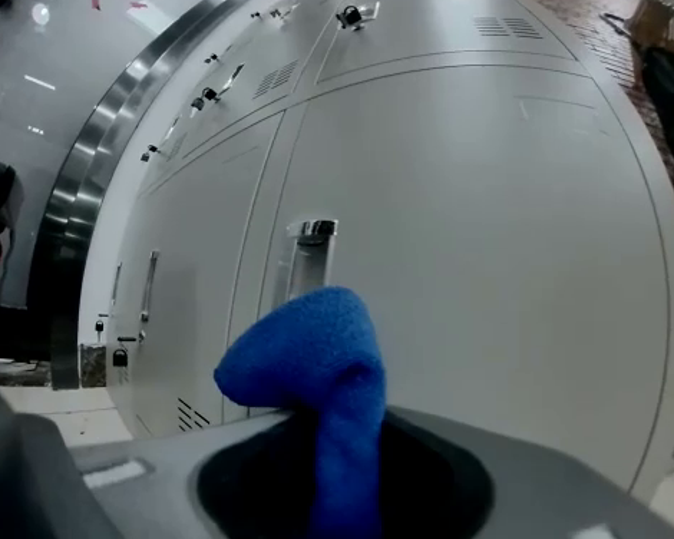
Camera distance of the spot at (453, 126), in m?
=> 0.122
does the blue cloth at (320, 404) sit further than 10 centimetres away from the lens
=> no
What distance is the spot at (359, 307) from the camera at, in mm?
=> 98
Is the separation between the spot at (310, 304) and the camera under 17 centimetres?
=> yes
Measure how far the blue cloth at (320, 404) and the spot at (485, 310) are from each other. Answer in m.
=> 0.088
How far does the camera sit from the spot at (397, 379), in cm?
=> 10.0
